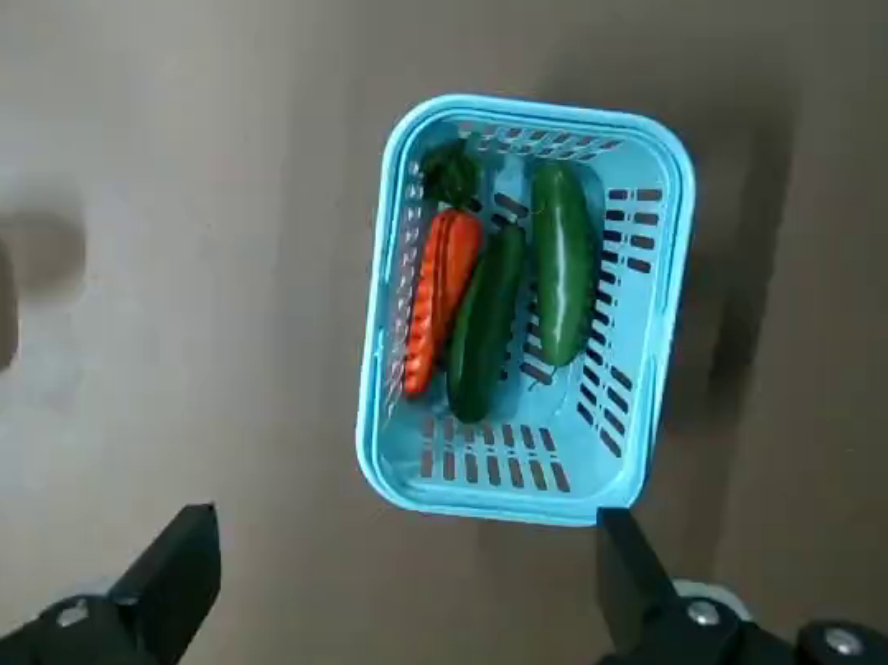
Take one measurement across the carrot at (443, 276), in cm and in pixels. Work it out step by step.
Actual size ≈ 16.6 cm
Edge pixels: (409, 395), (463, 211)
Size in pixels = √((463 − 409)² + (395 − 211)²) = 192 px
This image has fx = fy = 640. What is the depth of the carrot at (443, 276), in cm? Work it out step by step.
Depth = focal length × actual size / size in pixels = 640 × 16.6 / 192 = 55.3 cm
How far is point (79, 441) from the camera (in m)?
0.58
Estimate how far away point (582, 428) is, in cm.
52.9
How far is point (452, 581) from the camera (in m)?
0.61
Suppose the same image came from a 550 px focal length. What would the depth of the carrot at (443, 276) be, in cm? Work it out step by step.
Depth = focal length × actual size / size in pixels = 550 × 16.6 / 192 = 47.6 cm
